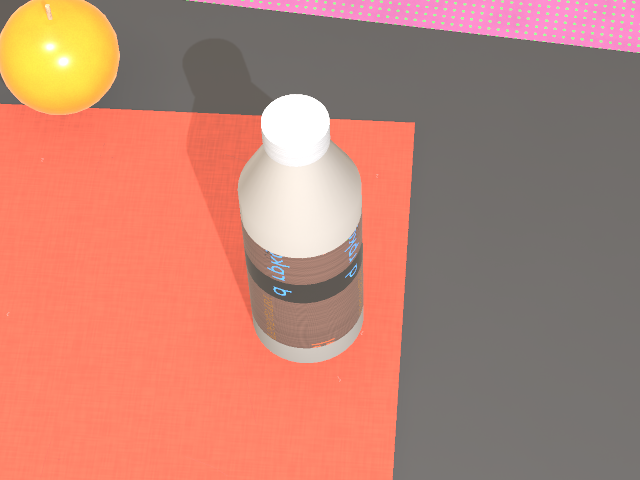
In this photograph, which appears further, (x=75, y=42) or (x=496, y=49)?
(x=496, y=49)

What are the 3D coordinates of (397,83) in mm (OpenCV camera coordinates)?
(43, -87, 997)

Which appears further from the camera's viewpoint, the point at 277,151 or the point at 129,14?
the point at 129,14

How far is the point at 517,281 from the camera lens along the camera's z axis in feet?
3.028

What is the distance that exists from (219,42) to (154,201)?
4.53 inches

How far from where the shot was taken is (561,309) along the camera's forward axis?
0.913 metres

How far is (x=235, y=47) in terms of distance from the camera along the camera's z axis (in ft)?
3.329

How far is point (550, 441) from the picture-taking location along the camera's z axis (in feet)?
2.861

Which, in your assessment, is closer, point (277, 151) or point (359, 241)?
point (277, 151)

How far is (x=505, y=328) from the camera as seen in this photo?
2.978 feet

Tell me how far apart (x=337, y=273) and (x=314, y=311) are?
2.9cm

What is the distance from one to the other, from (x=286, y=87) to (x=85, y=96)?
0.375ft

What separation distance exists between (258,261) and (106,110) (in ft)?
0.647

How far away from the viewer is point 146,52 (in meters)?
1.014

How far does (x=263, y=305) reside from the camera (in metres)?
0.867

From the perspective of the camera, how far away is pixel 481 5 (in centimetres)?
219.8

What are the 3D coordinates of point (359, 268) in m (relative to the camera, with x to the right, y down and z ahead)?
(0.019, 0.014, 0.859)
